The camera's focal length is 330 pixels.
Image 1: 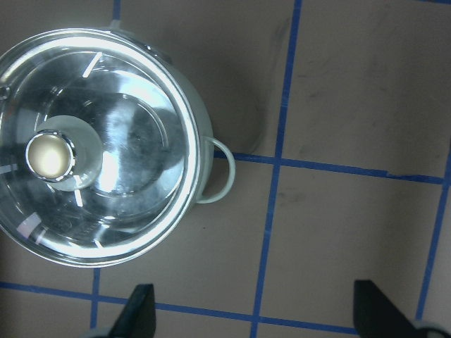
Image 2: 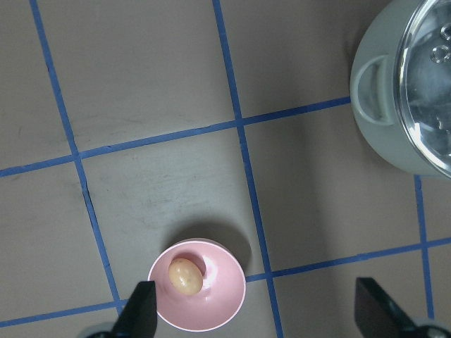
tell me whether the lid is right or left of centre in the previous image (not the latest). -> Left
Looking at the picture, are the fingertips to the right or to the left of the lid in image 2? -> Left
